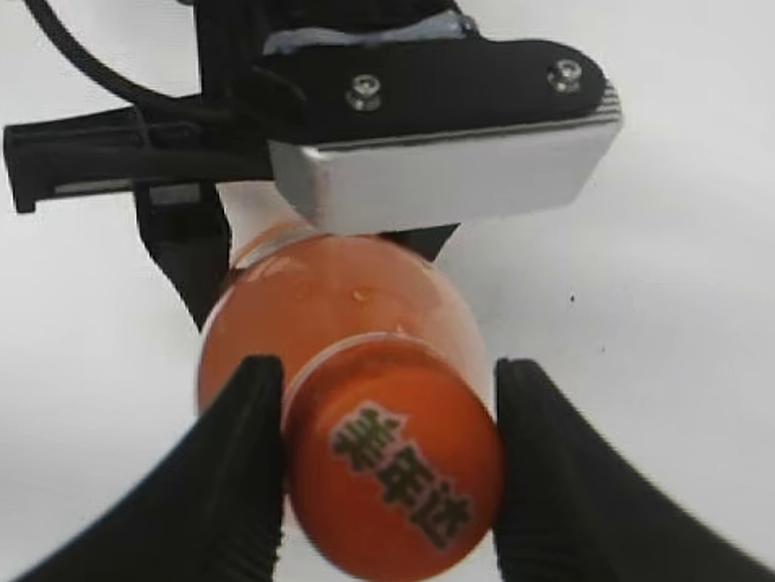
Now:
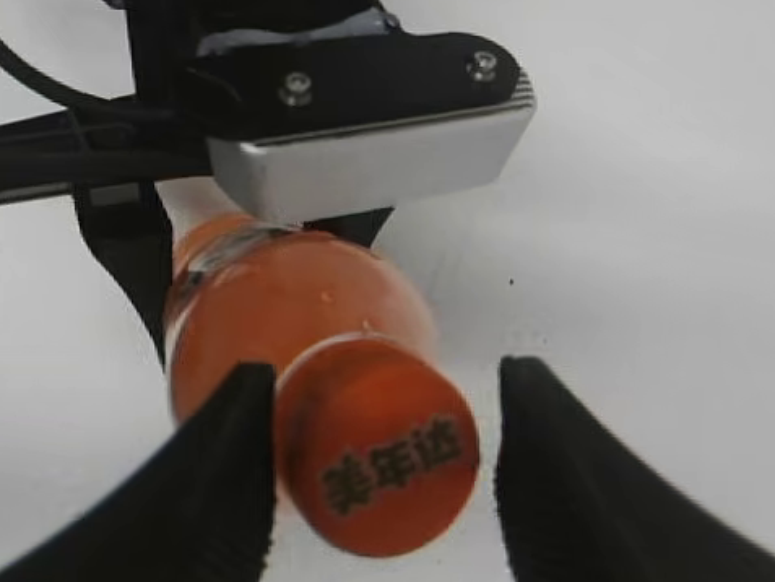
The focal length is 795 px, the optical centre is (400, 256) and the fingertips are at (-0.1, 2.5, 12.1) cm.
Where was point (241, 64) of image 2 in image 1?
[308, 64]
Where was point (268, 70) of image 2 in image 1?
[336, 72]
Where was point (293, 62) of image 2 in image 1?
[362, 64]
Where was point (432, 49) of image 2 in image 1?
[511, 56]
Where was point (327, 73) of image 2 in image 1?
[397, 77]
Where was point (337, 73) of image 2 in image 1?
[408, 78]
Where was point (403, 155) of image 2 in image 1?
[476, 167]
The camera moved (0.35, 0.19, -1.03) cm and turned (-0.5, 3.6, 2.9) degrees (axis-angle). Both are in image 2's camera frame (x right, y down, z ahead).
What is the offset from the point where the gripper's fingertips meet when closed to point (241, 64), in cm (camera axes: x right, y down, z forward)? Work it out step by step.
Match in image 1: (308, 64)
Lens distortion: small
With the camera's turn undone = (308, 64) rotated by (0.5, -3.6, -2.9) degrees = (247, 61)
Parallax in x = 247 − 241 = 6 px, too small to triangulate
Depth by eye ≈ 16.2 cm
Right of the camera = (x − centre x) × depth ÷ focal length = (241 − 400) × 16.2 ÷ 795 = -3.2 cm
Down from the camera = (y − centre y) × depth ÷ focal length = (64 − 256) × 16.2 ÷ 795 = -3.9 cm
Offset = (right, down, depth) − fingertips = (-3.2, -3.9, 16.2) − (-0.1, 2.5, 12.1) = (-3.1, -6.4, 4.1) cm
Would closing now pinch that exact spot? no
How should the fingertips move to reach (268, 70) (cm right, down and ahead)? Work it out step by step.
Match in image 1: (336, 72)
Lens distortion: small, but the shift is too small to rely on once the turn is undone
Depth by eye ≈ 16.2 cm
Right of the camera = (x − centre x) × depth ÷ focal length = (268 − 400) × 16.2 ÷ 795 = -2.7 cm
Down from the camera = (y − centre y) × depth ÷ focal length = (70 − 256) × 16.2 ÷ 795 = -3.8 cm
Offset = (right, down, depth) − fingertips = (-2.7, -3.8, 16.2) − (-0.1, 2.5, 12.1) = (-2.6, -6.3, 4.1) cm
Would closing now pinch that exact spot? no
